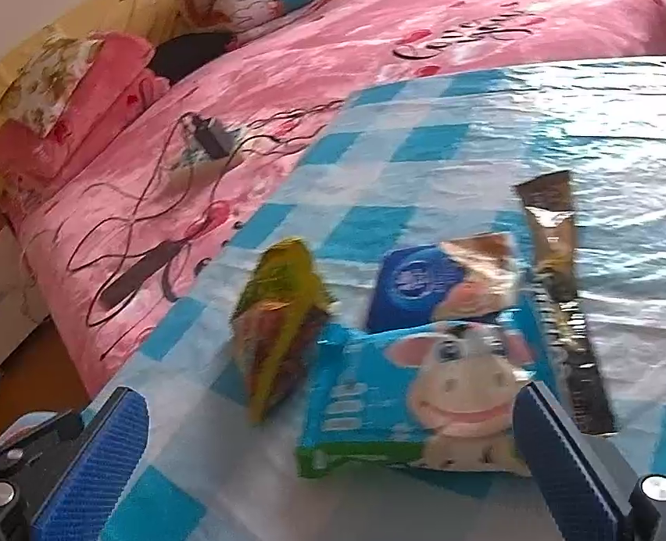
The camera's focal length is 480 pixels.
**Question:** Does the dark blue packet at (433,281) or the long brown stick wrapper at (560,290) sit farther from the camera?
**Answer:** The dark blue packet is further away.

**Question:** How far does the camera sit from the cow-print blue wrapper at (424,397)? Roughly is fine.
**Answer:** The depth is 7 inches.

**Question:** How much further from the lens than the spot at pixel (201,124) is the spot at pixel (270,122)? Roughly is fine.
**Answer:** The spot at pixel (270,122) is farther by 5 inches.

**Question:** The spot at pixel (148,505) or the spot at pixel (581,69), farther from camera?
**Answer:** The spot at pixel (581,69) is further.

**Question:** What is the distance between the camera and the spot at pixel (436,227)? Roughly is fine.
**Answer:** 11 inches or so.

